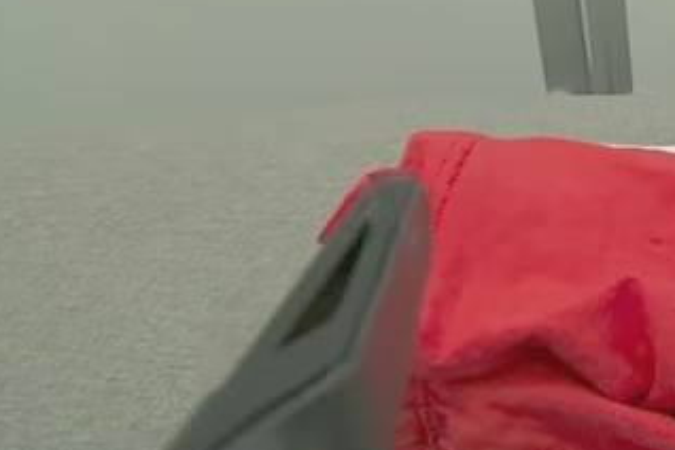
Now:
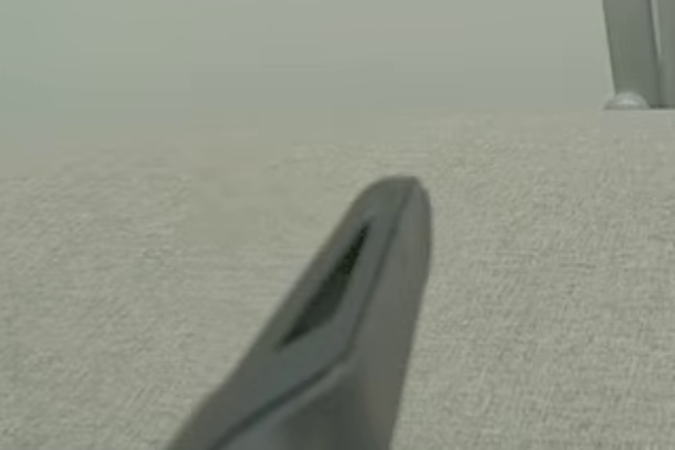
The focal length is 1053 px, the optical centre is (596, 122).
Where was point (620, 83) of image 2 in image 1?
[551, 77]
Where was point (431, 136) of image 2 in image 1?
[369, 121]
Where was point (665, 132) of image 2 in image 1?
[586, 111]
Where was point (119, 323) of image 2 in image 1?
[75, 282]
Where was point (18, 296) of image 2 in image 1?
out of view
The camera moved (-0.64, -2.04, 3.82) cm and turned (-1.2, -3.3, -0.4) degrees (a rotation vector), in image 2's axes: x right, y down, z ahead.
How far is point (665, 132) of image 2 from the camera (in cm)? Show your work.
In image 1: (586, 111)
Lens distortion: small
Corrected for the turn = (586, 111) rotated by (1.2, 3.3, 0.4) degrees = (647, 89)
Shift in y = 89 - 132 = -43 px
Pixels from centre = 89 - 122 = -33 px
Depth = (focal length · move down - pixels from centre · move ahead) / shift = (1053 · (-2.04) - (-33) · 3.82) / (-43) = (-2148.12 - (-126.06)) / (-43) = -2022.06 / (-43) = 47.0 cm
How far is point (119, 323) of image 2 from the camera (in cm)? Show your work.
In image 1: (75, 282)
Lens distortion: small
Corrected for the turn = (75, 282) rotated by (1.2, 3.3, 0.4) degrees = (149, 252)
Shift in y = 252 - 323 = -71 px
Pixels from centre = 252 - 122 = 130 px
Depth = (focal length · move down - pixels from centre · move ahead) / shift = (1053 · (-2.04) - 130 · 3.82) / (-71) = (-2148.12 - 496.6) / (-71) = -2644.72 / (-71) = 37.2 cm
